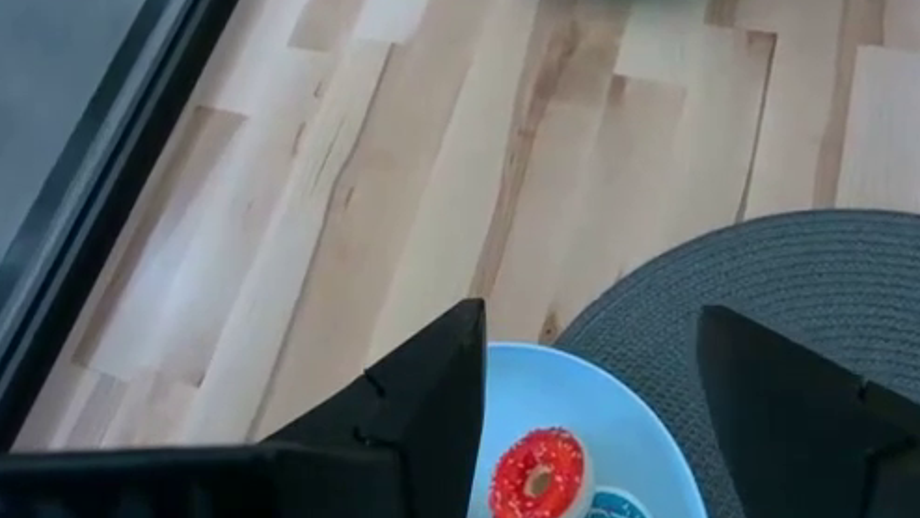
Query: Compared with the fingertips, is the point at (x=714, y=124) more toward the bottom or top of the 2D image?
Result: Top.
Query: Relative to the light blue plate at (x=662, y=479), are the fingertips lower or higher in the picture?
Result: Higher.
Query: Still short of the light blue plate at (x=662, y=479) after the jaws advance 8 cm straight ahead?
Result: Yep.
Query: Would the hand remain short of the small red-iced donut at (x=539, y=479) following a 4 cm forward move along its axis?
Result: Yep.
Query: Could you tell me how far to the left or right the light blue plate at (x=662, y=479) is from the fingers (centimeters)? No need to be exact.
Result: Right by 4 cm.
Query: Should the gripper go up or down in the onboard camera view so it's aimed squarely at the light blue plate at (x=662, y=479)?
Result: Down.
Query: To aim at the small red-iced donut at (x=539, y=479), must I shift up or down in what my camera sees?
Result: Down.
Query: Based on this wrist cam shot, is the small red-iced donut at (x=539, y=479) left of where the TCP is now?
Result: Yep.
